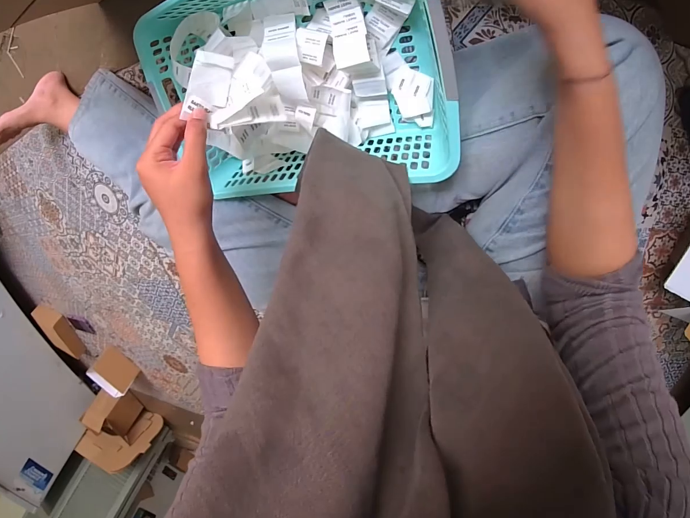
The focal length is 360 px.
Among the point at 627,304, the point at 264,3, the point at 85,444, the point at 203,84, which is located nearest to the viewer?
the point at 627,304

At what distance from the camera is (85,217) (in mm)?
683

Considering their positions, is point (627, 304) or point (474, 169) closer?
point (627, 304)

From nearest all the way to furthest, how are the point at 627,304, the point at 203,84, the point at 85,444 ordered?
1. the point at 627,304
2. the point at 203,84
3. the point at 85,444

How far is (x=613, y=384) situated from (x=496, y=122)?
0.23m

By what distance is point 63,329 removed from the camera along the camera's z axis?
3.835 ft

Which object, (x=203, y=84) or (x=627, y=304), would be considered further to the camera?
(x=203, y=84)

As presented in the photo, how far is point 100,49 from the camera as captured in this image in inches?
15.73

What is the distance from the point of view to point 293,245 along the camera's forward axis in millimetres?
222

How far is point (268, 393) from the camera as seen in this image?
0.15 metres

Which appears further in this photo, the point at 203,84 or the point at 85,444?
the point at 85,444

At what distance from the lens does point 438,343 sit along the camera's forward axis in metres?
0.22

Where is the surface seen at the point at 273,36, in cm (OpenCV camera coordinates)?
(-6.9, -23.9, 31.9)

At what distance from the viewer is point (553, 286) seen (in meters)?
0.27

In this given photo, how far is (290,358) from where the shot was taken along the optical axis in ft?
0.57

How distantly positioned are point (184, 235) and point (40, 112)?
505 mm

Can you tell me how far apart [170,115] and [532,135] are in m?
0.31

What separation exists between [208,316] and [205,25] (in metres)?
0.35

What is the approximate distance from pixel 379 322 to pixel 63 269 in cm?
118.0

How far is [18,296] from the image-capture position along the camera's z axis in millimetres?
1125

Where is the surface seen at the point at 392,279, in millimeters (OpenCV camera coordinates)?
(28, 12, 209)

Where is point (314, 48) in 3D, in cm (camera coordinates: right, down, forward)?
(-2.6, -21.6, 31.7)

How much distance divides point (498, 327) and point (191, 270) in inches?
9.36
